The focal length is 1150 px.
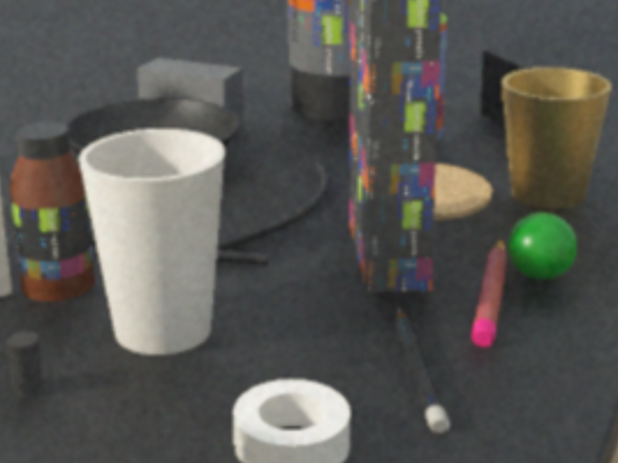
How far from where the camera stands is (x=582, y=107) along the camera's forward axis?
0.770m

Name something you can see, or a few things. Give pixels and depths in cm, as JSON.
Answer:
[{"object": "ball", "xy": [542, 246], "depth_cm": 68.9}, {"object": "cup", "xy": [156, 232], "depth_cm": 59.2}, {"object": "pencil", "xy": [422, 376], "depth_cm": 59.7}]

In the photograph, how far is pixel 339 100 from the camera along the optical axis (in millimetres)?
974

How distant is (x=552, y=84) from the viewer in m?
0.830

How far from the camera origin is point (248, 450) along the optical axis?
53.5cm
